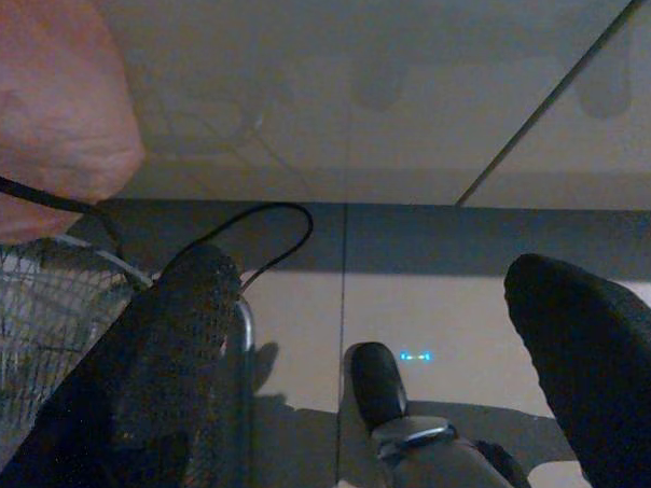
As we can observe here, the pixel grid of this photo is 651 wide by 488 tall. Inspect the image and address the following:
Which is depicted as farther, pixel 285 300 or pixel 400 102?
pixel 285 300

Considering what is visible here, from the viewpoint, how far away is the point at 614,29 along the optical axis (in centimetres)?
21.9

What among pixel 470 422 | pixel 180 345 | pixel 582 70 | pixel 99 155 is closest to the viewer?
pixel 180 345

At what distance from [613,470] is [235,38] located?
0.243 metres

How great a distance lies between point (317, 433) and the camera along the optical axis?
0.607 meters

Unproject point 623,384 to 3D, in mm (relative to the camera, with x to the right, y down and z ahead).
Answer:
(45, 21, 64)

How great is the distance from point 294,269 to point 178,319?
0.572 m

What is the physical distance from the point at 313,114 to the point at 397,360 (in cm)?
40.7

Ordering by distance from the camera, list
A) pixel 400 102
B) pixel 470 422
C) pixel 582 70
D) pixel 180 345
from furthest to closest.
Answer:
pixel 470 422 → pixel 400 102 → pixel 582 70 → pixel 180 345

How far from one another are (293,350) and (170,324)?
572mm

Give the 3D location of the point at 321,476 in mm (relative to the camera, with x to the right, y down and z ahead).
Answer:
(-5, 318, 597)

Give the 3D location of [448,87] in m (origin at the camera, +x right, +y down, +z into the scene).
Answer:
(0.079, -0.100, 0.278)

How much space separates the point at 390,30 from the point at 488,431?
1.817 ft

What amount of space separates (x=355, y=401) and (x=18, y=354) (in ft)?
1.414

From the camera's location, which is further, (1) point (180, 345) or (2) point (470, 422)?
(2) point (470, 422)

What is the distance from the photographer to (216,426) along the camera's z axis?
602 millimetres

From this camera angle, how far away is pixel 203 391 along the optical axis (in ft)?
0.255

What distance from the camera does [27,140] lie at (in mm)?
159

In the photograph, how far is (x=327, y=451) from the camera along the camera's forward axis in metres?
0.602

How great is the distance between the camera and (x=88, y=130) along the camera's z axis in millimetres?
175

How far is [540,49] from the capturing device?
0.774 ft

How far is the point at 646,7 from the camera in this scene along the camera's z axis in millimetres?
203

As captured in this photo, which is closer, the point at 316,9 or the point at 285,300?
the point at 316,9
